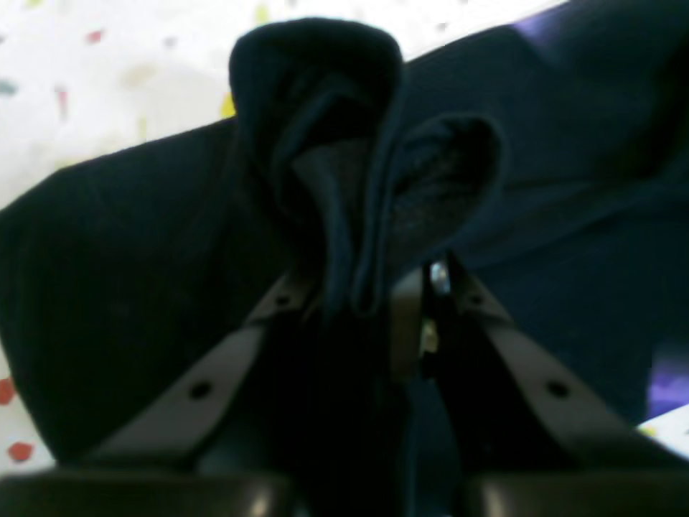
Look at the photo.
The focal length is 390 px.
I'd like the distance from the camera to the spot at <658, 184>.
15.7 centimetres.
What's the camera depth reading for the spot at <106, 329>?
16.1 centimetres.
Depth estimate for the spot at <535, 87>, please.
16.4 centimetres.
